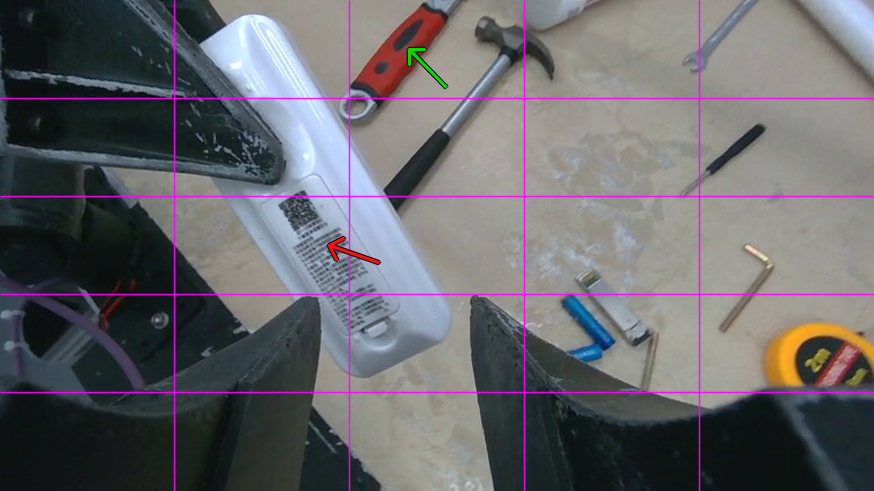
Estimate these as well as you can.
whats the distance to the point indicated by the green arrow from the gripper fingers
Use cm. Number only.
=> 34.0
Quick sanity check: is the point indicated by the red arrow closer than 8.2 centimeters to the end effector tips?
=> Yes
